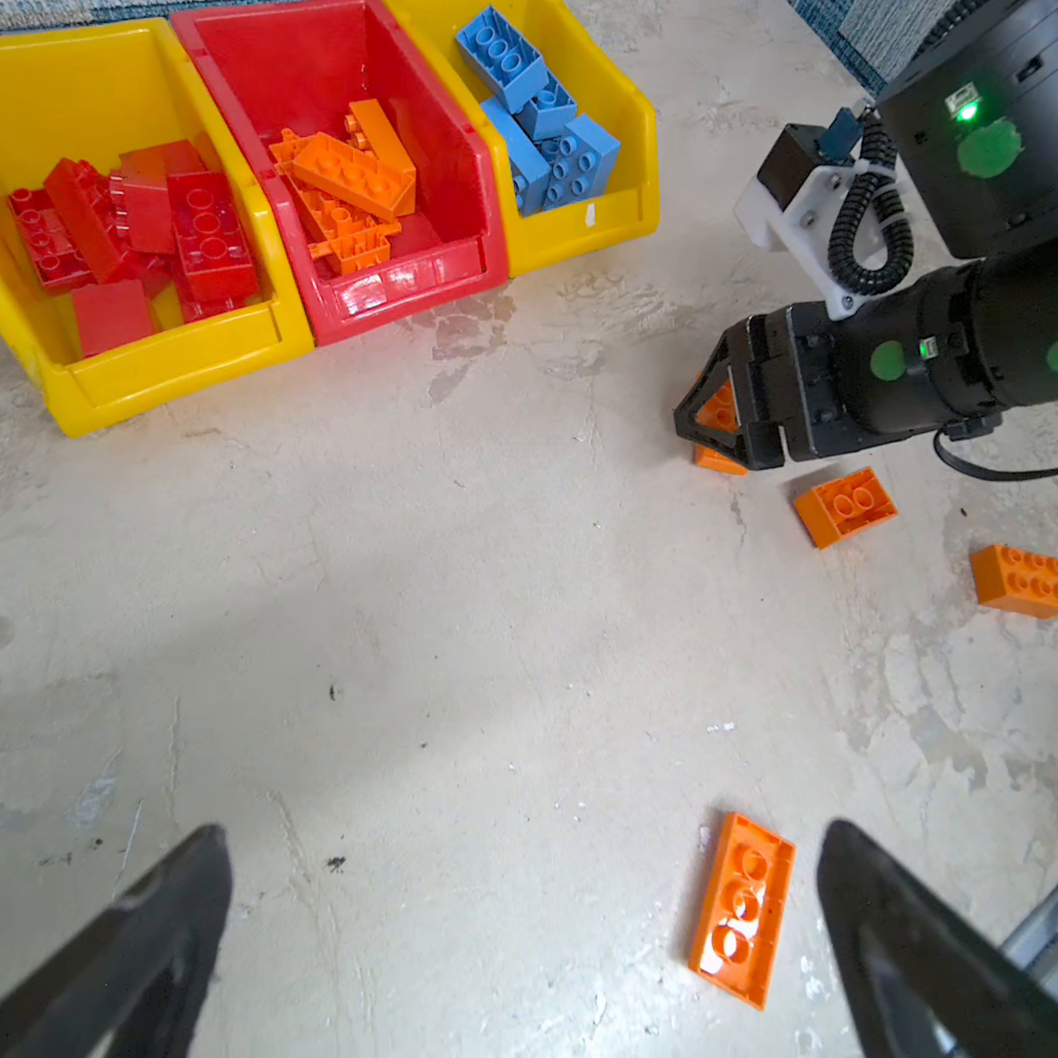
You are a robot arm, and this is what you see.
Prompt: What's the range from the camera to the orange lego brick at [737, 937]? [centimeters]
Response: ~25.9 cm.

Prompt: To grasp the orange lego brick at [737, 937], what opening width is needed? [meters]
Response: ~0.037 m.

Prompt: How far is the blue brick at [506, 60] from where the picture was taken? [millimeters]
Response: ~385 mm.

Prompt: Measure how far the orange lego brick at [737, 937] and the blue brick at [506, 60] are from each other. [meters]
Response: ~0.475 m.

